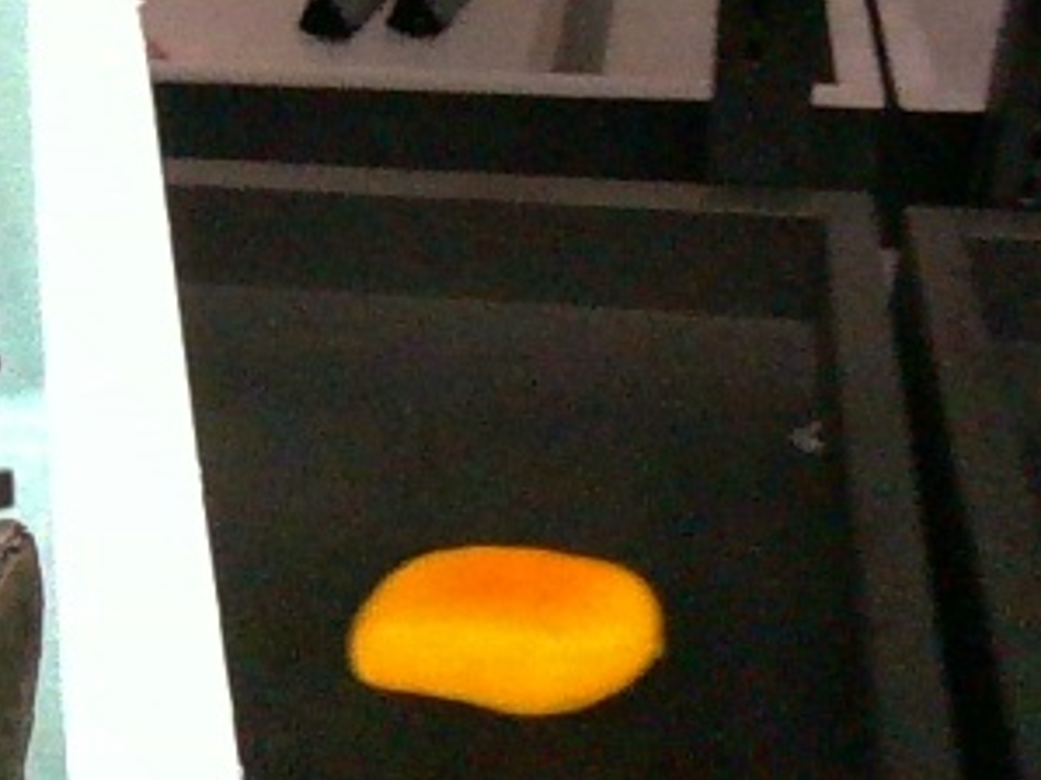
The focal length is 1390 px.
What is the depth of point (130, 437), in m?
0.169
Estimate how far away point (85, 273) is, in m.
0.185
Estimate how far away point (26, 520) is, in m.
0.371
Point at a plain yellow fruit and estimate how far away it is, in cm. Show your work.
Pixel: (530, 635)
Opposite edges: (506, 548), (506, 712)
Size in the image = 712 − 548 = 164 px
Real size ≈ 6.4 cm
Depth = focal length × real size ÷ size in the image = 1390 × 6.4 ÷ 164 = 54.2 cm
